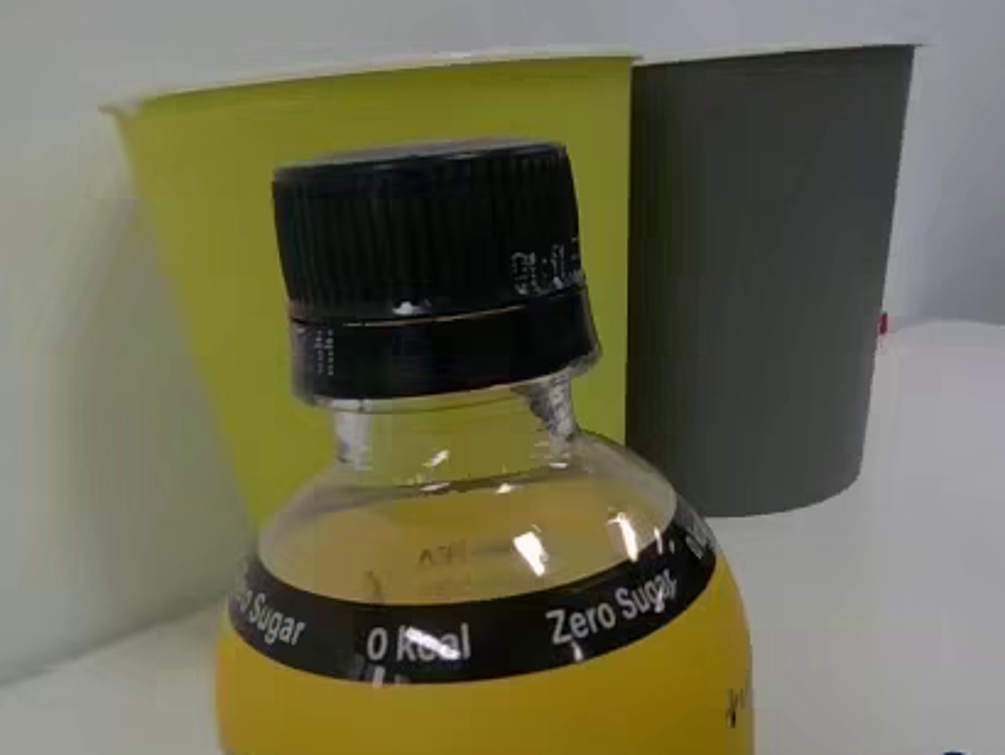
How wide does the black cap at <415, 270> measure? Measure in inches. 1.1 inches
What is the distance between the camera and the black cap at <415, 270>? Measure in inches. 3.4 inches
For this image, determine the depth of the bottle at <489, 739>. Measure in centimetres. 8.8 centimetres
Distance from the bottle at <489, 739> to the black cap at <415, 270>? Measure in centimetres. 4.3 centimetres
